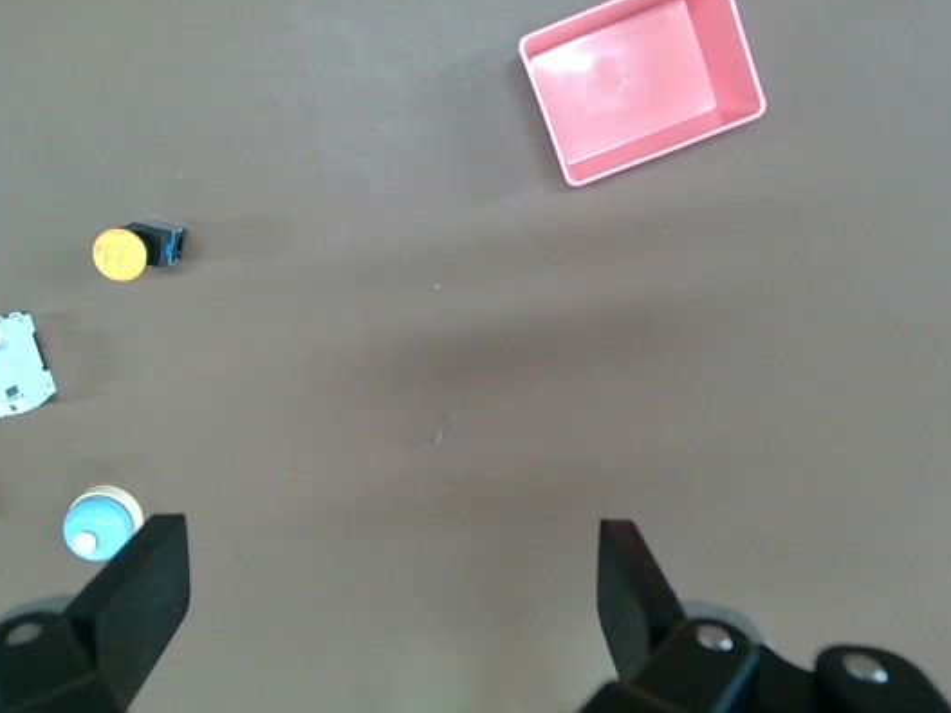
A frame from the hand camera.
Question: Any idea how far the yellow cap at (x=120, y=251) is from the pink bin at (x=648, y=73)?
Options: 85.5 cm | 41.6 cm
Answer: 41.6 cm

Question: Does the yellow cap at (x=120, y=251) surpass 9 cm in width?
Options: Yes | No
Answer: No

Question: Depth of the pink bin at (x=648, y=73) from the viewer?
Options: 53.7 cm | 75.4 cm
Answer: 53.7 cm

